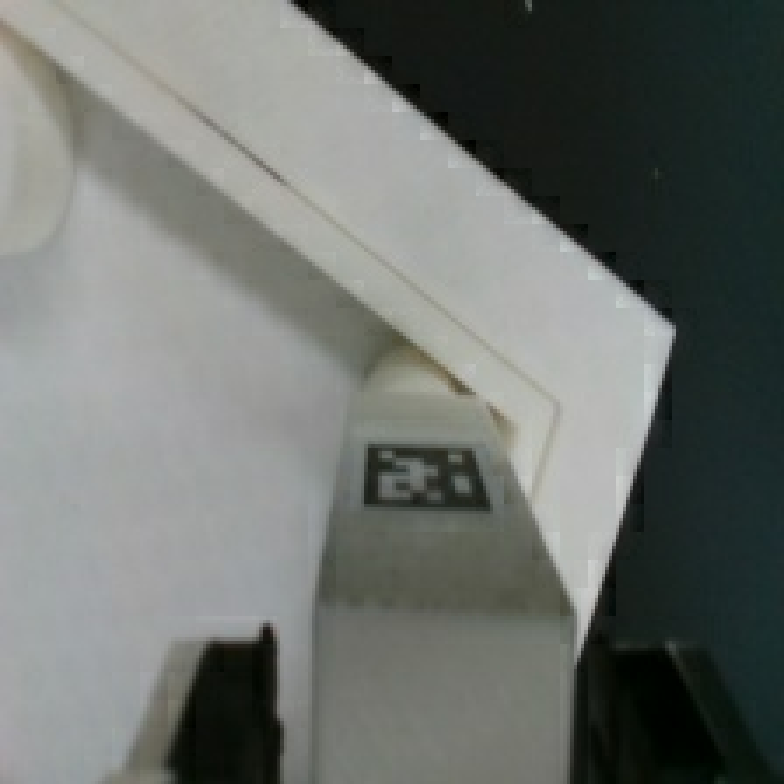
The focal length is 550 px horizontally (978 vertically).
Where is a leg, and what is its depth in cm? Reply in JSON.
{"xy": [435, 579], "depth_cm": 6.4}
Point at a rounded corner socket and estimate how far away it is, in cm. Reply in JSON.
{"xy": [421, 369], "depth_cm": 14.2}
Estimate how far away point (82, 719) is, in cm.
16.9
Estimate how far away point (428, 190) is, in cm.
12.9
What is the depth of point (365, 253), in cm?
13.0
